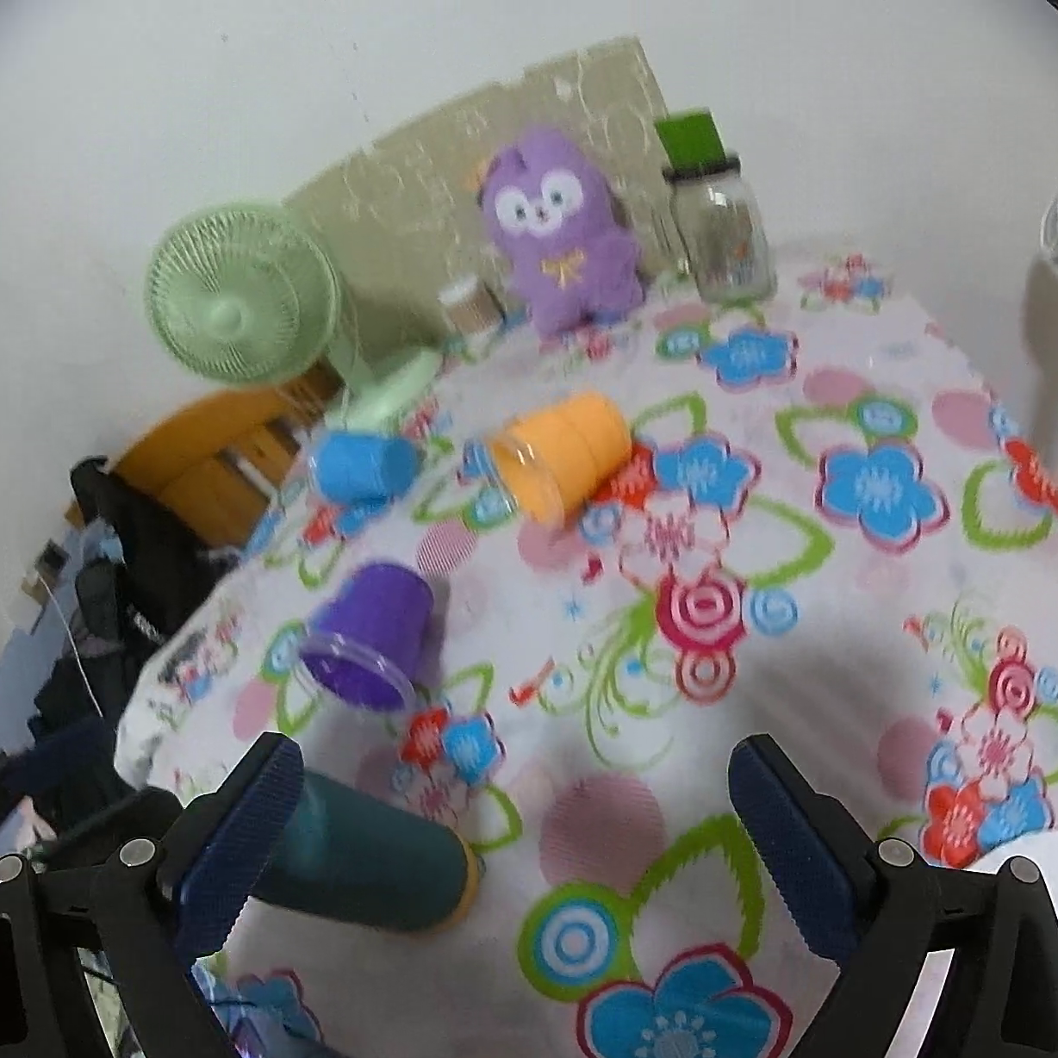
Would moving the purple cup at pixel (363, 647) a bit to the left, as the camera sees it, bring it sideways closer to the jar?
No
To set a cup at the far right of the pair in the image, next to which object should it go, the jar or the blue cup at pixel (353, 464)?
The jar
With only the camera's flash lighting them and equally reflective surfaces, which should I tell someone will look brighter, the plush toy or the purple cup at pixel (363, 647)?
The purple cup
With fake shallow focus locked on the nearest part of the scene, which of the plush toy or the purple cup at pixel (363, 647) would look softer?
The plush toy
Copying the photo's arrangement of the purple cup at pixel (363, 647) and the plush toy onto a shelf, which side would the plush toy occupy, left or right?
Right
